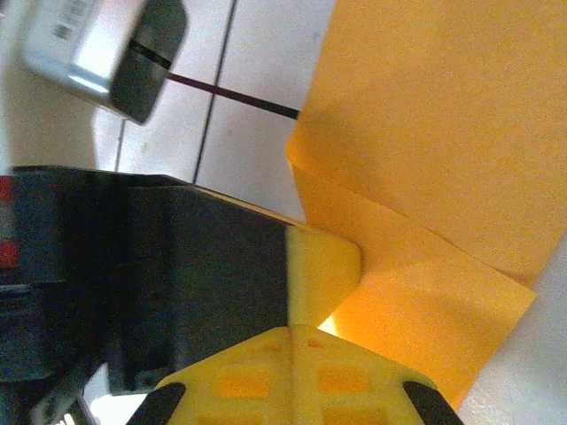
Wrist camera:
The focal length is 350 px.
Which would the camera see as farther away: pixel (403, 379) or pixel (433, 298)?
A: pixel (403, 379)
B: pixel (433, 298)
B: pixel (433, 298)
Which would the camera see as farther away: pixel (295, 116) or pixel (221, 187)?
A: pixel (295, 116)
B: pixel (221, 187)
B: pixel (221, 187)
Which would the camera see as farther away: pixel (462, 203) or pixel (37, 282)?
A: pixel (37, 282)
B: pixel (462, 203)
B: pixel (462, 203)
